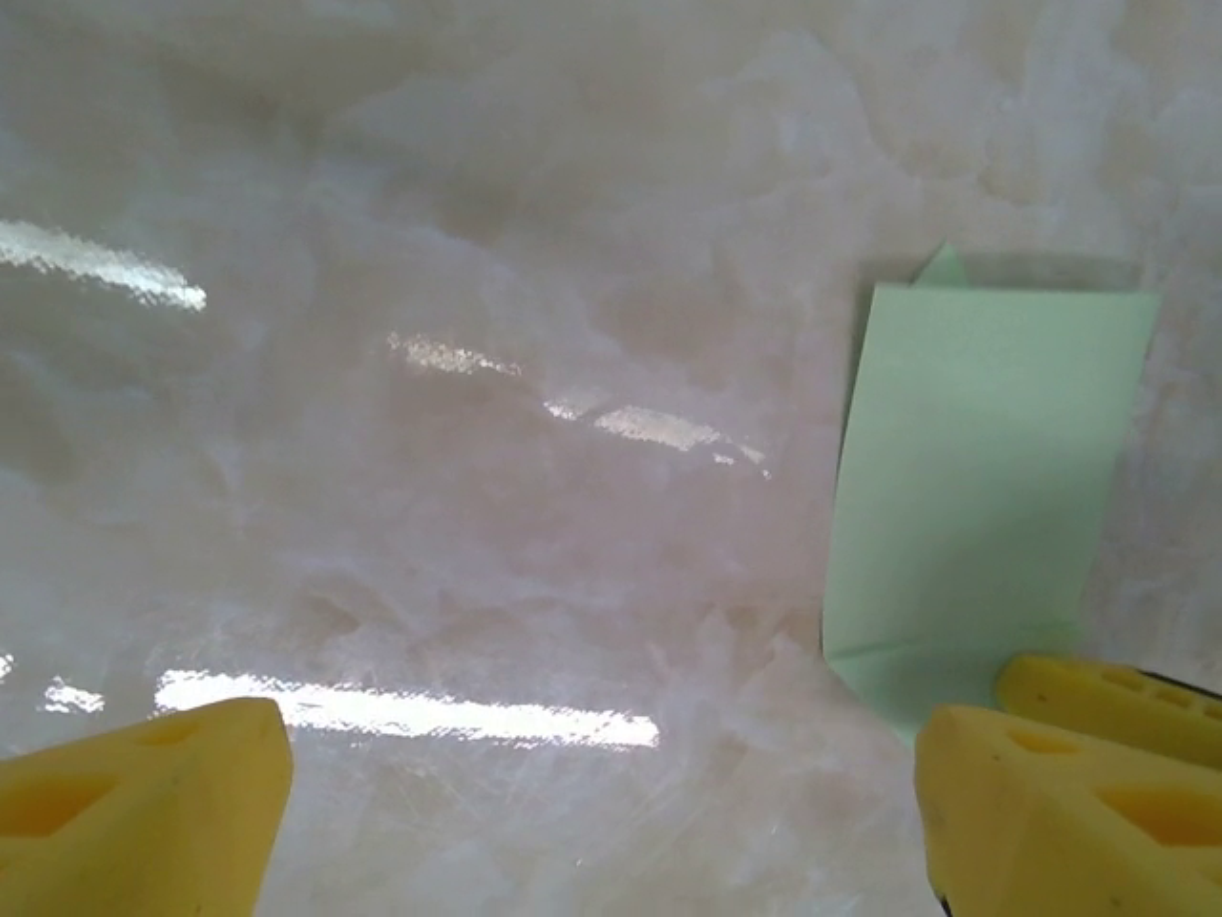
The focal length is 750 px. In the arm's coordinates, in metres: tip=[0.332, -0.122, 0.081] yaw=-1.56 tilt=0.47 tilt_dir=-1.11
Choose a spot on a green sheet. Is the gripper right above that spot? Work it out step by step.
Green sheet: pixel (995, 392)
Spot straight below the gripper: (464, 555)
Offset right in the image ≈ 0.142 m
Offset up in the image ≈ 0.026 m
Image right, in the arm's axes = (cos(yaw), sin(yaw)) = (cos(-1.56), sin(-1.56)) = (0.011, -1.000)
Image up, in the arm's axes = (-sin(yaw), cos(yaw)) = (1.000, 0.011)
Move = offset right × image right + offset up × image up = 0.142 × (0.011, -1.000) + 0.026 × (1.000, 0.011) = (0.028, -0.142) m
New position = tip + move = (0.332, -0.122) + (0.028, -0.142) = (0.360, -0.264) m
Distance to move = √(0.028² + (-0.142)²) = 0.145 m
Lined up (within 0.02 m)? 0.145 ≥ 0.02, so no
